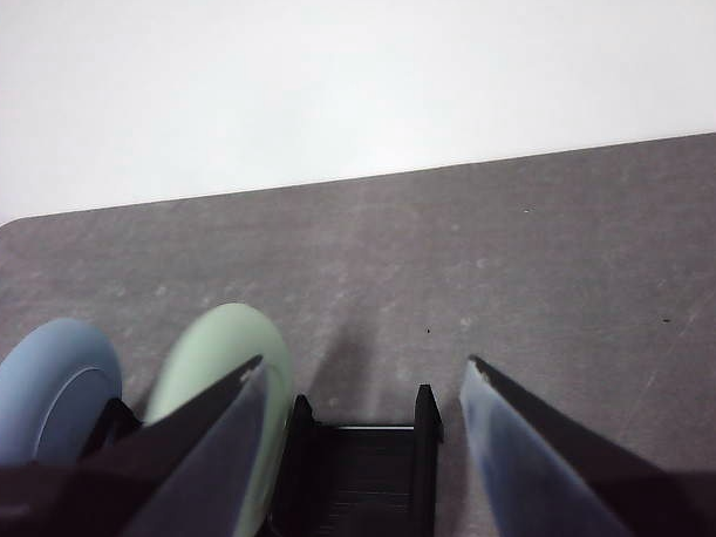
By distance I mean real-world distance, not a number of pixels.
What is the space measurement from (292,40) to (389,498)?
0.537m

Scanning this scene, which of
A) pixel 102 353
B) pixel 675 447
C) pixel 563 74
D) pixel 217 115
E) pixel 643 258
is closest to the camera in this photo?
pixel 675 447

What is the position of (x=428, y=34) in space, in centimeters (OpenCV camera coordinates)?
(8.4, -28.1, 63.4)

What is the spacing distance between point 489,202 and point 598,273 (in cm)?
17.2

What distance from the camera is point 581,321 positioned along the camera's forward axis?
51.7 cm

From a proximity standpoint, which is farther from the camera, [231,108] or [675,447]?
[231,108]

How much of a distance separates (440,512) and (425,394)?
10.0 cm

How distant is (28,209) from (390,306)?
71.9cm

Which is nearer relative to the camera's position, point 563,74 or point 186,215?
point 563,74

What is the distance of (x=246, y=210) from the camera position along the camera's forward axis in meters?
0.796

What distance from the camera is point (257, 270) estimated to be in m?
0.696

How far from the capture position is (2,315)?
2.511 feet

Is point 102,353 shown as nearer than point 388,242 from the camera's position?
Yes

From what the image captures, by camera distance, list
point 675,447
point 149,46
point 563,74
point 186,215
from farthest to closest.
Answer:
point 186,215
point 149,46
point 563,74
point 675,447

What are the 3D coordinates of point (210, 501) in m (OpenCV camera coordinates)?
(-0.026, 0.041, 0.095)

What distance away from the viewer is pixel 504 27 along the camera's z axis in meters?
0.614

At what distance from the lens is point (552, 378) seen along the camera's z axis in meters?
0.485

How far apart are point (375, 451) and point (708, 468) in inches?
10.37

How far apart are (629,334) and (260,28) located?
54.6 cm

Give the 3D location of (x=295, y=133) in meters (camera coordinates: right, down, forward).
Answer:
(-0.088, -0.193, 0.752)

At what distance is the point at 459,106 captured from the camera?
0.688m

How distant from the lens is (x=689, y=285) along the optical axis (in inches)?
20.24

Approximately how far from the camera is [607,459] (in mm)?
83
